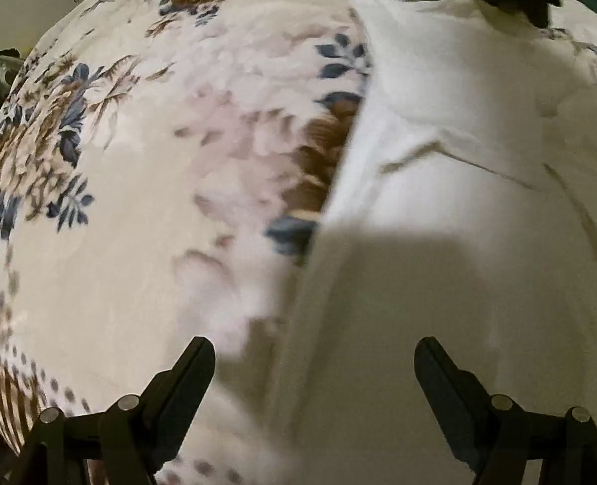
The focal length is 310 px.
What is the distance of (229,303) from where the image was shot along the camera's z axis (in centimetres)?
16.6

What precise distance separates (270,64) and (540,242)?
0.23 m

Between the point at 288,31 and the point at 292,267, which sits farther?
the point at 288,31

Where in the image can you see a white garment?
(459, 197)

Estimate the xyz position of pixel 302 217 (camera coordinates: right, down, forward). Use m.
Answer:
(0.002, -0.014, 0.176)

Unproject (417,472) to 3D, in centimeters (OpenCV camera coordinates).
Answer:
(6.5, 12.6, 12.4)

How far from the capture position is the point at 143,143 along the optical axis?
0.21 metres

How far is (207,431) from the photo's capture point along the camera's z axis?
0.477 ft

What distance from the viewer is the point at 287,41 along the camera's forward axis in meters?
0.22

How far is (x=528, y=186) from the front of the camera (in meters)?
0.16

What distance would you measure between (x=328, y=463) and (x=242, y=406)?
0.06m

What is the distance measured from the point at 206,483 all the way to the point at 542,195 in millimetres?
284

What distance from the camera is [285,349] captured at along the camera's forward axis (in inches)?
6.06

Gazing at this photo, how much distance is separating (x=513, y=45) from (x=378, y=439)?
0.37m

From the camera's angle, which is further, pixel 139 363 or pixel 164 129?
pixel 164 129

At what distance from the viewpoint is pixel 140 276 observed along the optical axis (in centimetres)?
17.9

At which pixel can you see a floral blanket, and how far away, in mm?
(121,178), 206 mm

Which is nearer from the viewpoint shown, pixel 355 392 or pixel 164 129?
pixel 355 392

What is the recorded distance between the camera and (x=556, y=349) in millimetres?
126
